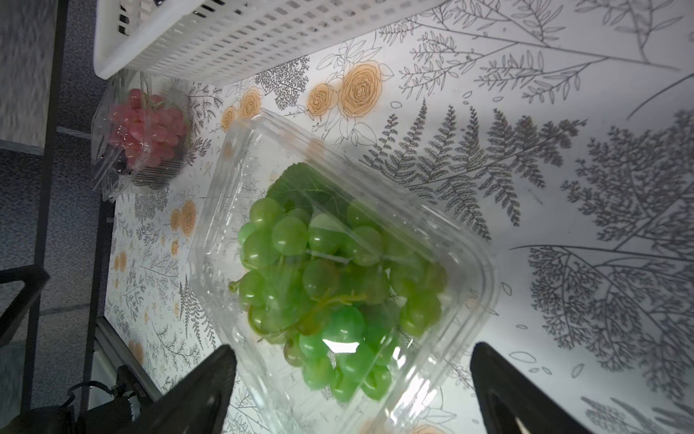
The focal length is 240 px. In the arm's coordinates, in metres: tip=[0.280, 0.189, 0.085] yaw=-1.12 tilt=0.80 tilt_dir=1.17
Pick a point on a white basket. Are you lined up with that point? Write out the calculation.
White basket: at (210, 41)
Going straight down, the gripper lands at: (415, 314)
Error right in the image ≈ -0.129 m
Error up in the image ≈ 0.185 m
Image right, in the arm's axes = (cos(yaw), sin(yaw)) = (cos(-1.12), sin(-1.12)) = (0.436, -0.900)
Image up, in the arm's axes = (-sin(yaw), cos(yaw)) = (0.900, 0.436)
Move = error right × image right + error up × image up = -0.129 × (0.436, -0.900) + 0.185 × (0.900, 0.436) = (0.110, 0.197) m
Goal = tip + move = (0.280, 0.189) + (0.110, 0.197) = (0.390, 0.386) m
Distance to move = √(0.110² + 0.197²) = 0.226 m
Lined up (within 0.02 m)? 0.226 ≥ 0.02, so no
